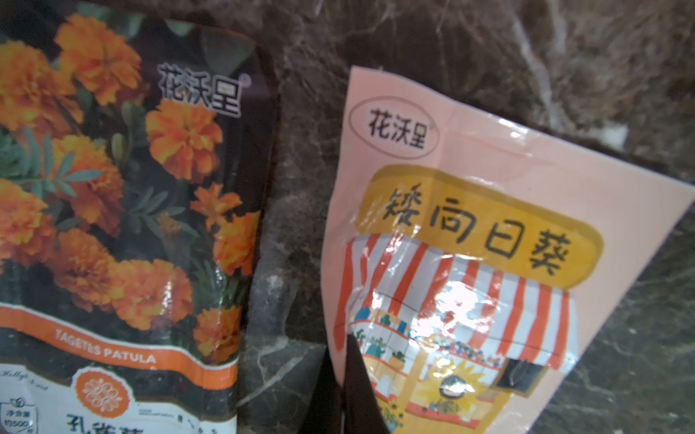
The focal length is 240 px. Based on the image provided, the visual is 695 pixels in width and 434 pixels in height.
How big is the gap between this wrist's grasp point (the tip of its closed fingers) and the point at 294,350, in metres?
0.02

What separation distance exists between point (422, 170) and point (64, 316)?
0.14 m

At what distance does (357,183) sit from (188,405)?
0.11 meters

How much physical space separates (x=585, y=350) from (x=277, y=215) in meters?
0.13

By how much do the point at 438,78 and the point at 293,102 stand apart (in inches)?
1.76

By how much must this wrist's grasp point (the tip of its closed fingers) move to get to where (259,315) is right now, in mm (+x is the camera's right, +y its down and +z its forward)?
(-33, -11, 2)

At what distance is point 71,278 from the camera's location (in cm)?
8.9

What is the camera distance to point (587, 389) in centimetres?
10.1

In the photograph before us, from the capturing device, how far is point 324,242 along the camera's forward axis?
0.284 ft

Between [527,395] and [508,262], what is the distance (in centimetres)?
5.8

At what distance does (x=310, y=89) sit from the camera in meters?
0.07

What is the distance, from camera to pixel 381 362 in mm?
91

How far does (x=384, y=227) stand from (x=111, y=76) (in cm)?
9.4

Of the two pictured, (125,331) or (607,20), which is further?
(125,331)

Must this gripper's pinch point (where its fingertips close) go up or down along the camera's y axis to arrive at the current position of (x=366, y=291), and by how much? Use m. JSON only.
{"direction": "up", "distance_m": 0.024}

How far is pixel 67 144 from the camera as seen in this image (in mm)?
78

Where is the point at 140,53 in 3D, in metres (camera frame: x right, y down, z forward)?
(-0.058, -0.043, 0.071)

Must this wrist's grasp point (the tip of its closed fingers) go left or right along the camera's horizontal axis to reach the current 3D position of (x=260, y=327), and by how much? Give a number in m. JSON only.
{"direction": "left", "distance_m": 0.033}

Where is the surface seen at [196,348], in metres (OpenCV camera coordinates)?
(-0.055, 0.049, 0.092)

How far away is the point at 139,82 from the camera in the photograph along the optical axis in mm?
73

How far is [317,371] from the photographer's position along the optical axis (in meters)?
0.10

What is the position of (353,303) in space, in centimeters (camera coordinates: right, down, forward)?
(0.4, 3.0, 8.5)

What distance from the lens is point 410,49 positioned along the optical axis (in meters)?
0.07
